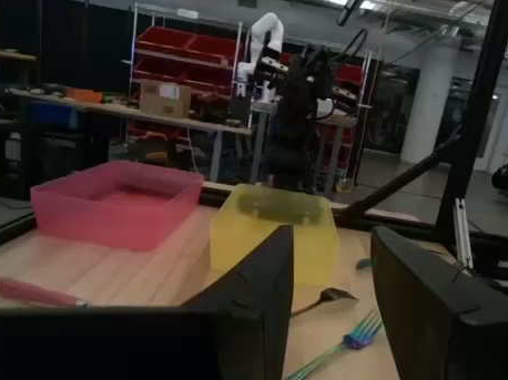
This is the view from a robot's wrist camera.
1. Forward gap along the gripper's pointing direction between gripper tips and the blue-handled fork near column 356, row 340 in centimeters? Round it. Write numbers in words.
Twenty-two centimetres.
2. Left/right offset of the blue-handled fork near column 356, row 340 with respect to the end effector in centimeters? Round it. Write numbers in words.
Right four centimetres.
3. Find the gripper-frame vertical offset from the pointing axis to the blue-handled fork near column 356, row 340. I need it in centimeters. Round it. Write numbers in words.
Down twenty-five centimetres.
